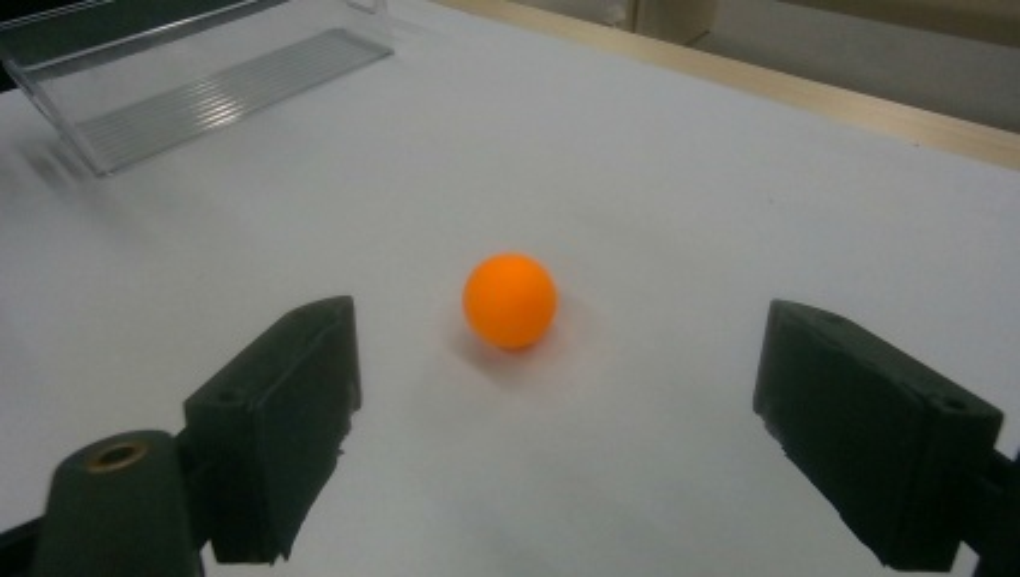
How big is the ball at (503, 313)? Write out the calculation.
Actual size ≈ 4.2 cm
Opposite edges: (488, 345), (532, 257)
Apparent size = √((532 − 488)² + (345 − 257)²) = 98 px
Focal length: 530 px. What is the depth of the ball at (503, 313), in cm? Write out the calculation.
Depth = focal length × actual size / apparent size = 530 × 4.2 / 98 = 22.7 cm
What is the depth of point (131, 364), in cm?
23.8
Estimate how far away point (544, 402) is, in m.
0.216
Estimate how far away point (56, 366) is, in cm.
23.8
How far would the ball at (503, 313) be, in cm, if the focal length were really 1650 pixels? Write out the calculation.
Depth = focal length × actual size / apparent size = 1650 × 4.2 / 98 = 70.7 cm
